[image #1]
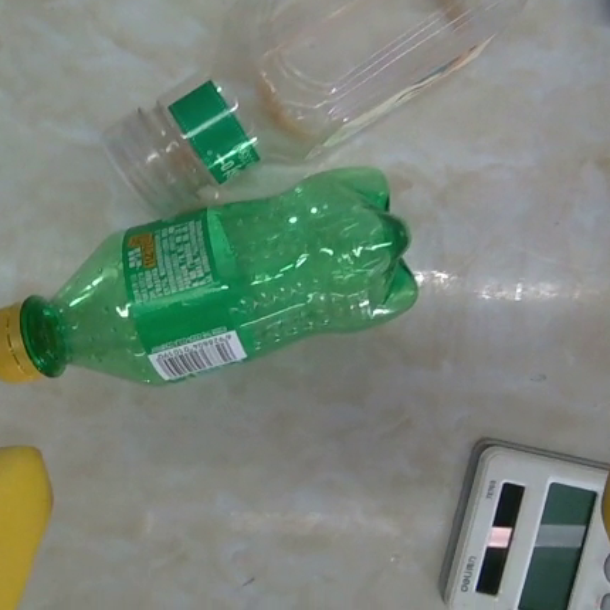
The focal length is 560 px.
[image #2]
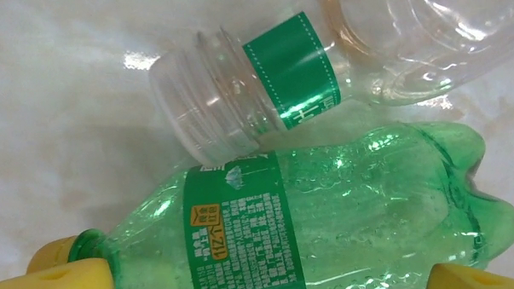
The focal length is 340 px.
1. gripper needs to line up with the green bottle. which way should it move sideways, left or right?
right
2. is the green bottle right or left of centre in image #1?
left
